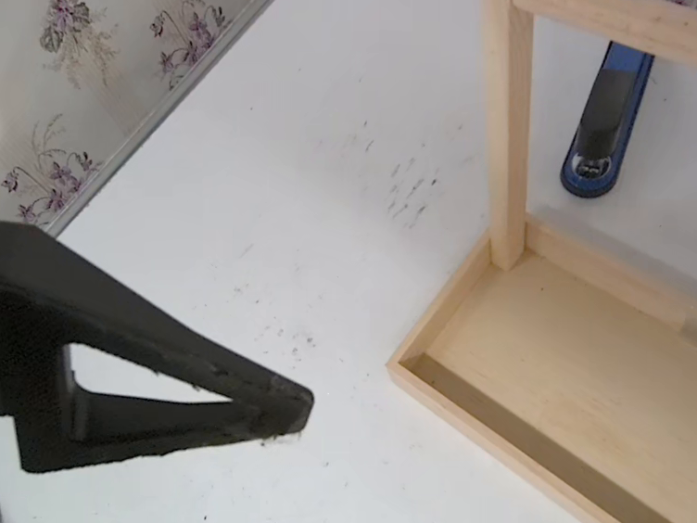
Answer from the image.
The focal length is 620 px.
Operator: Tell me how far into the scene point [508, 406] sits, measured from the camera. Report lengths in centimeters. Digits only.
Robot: 45.0
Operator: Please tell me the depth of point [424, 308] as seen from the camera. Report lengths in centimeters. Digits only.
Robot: 50.3
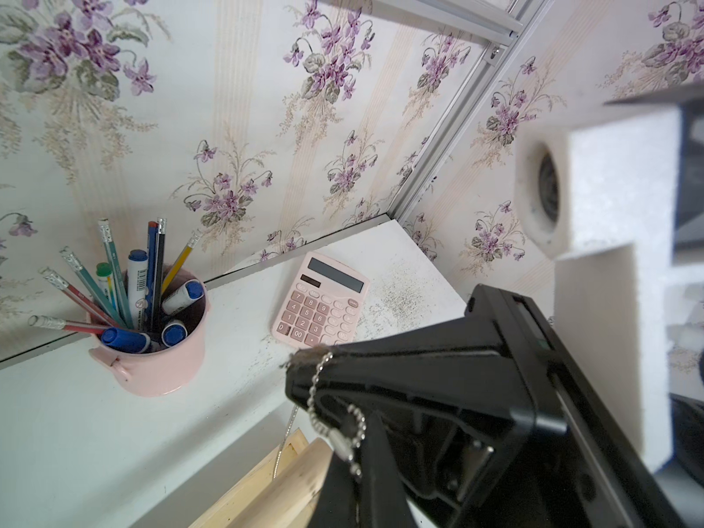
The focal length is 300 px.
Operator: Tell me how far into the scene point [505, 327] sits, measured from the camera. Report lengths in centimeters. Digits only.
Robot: 11.0
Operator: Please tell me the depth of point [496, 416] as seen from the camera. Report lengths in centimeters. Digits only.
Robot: 8.4
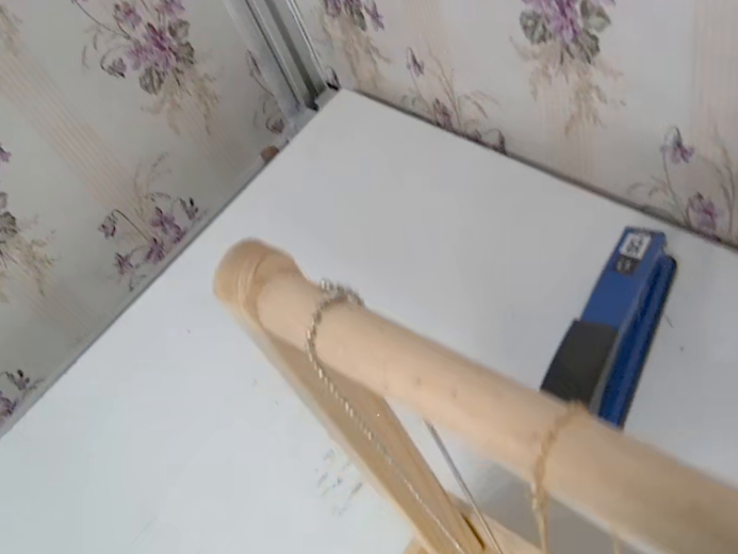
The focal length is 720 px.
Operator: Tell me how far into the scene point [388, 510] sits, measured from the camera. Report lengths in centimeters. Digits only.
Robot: 42.8
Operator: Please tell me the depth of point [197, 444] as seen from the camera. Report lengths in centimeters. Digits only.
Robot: 51.1
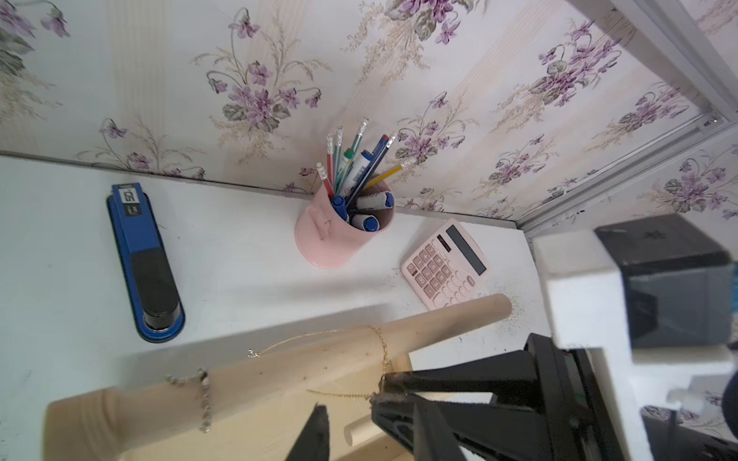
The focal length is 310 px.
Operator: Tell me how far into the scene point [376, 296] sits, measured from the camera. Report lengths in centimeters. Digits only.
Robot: 46.3
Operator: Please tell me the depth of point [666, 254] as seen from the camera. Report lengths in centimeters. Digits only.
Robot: 8.5
